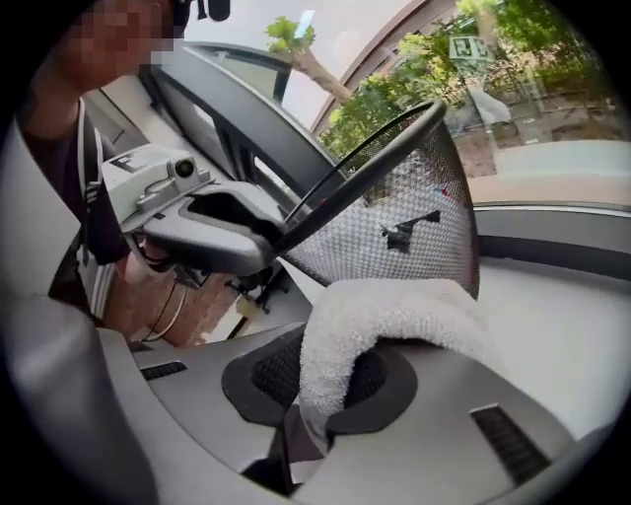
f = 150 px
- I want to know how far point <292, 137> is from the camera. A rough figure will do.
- It's roughly 14 inches from the lens.
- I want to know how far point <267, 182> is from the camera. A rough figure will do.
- It's roughly 37 inches from the lens.
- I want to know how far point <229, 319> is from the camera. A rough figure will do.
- It's roughly 76 inches from the lens.
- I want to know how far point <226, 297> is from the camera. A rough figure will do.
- It's roughly 76 inches from the lens.
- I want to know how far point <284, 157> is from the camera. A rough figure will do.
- It's roughly 14 inches from the lens.
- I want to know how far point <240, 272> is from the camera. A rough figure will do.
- It's roughly 3 inches from the lens.
